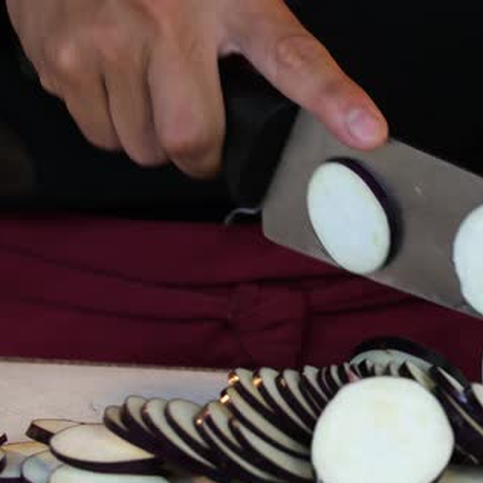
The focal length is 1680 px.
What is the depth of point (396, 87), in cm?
76.0
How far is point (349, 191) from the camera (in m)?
0.608
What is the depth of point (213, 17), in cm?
62.4
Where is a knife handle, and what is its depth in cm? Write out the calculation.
Location: (251, 130)
Endpoints: (242, 57), (254, 208)
Size in pixels = sqrt((254 - 242)**2 + (208 - 57)**2) = 151 px
Actual size ~ 5.6 cm
Distance from the camera = focal length * actual size / size in pixels = 1680 * 5.6 / 151 = 62.3 cm
